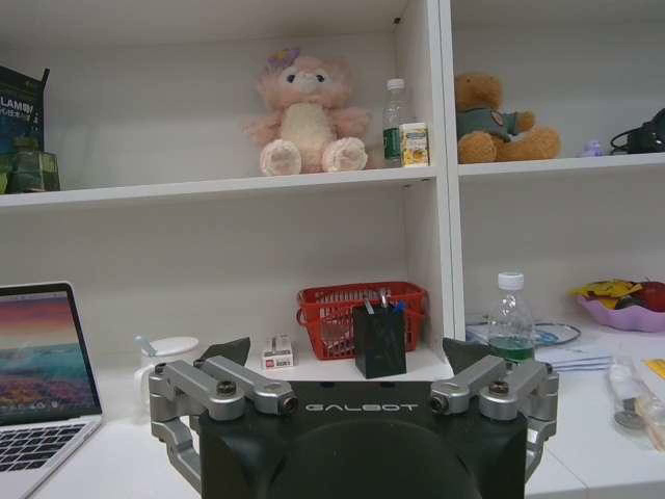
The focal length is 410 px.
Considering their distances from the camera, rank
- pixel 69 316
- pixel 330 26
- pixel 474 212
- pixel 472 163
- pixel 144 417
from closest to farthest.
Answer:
pixel 69 316, pixel 144 417, pixel 472 163, pixel 330 26, pixel 474 212

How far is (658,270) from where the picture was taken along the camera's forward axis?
97.8 cm

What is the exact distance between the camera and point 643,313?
0.777 metres

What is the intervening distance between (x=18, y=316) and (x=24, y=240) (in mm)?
450

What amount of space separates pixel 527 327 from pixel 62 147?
963mm

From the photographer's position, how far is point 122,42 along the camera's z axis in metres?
0.843

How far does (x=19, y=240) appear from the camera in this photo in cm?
88.9

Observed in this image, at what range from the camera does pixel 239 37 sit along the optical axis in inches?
33.93

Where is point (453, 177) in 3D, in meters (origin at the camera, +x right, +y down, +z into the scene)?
(0.215, -0.129, 0.691)

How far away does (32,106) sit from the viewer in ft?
2.636

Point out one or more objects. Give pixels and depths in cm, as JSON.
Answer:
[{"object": "pen holder", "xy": [379, 339], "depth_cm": 67.5}]

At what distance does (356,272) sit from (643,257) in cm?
69.7

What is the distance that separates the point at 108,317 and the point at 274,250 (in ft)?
1.327

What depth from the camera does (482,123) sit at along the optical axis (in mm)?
798

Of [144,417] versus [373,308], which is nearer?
[144,417]

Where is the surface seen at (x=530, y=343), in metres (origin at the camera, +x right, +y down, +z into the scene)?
(0.270, 0.120, 0.538)

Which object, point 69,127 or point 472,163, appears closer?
point 472,163

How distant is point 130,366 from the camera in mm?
822
